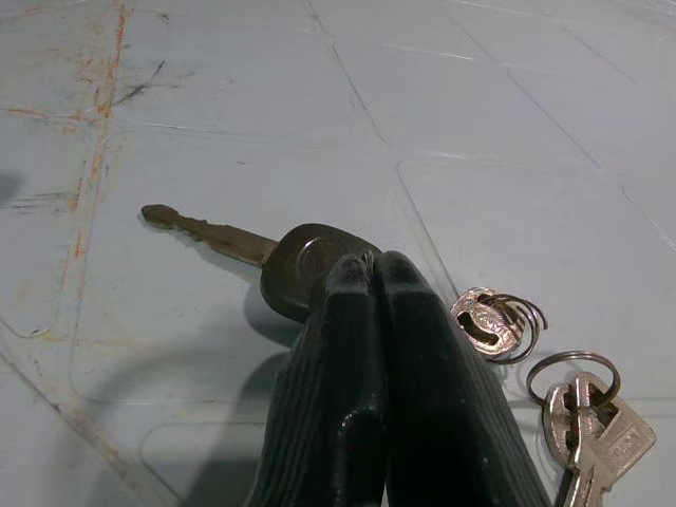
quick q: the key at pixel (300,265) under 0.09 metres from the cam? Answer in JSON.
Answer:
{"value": false}
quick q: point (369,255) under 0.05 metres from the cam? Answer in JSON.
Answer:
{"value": false}
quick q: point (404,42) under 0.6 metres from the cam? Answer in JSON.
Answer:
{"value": true}
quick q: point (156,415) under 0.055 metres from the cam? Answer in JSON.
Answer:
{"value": false}
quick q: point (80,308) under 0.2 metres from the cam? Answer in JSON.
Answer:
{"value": true}
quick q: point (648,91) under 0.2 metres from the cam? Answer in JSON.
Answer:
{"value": false}
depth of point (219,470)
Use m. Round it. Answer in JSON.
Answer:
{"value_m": 0.09}
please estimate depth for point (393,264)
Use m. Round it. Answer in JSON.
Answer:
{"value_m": 0.09}
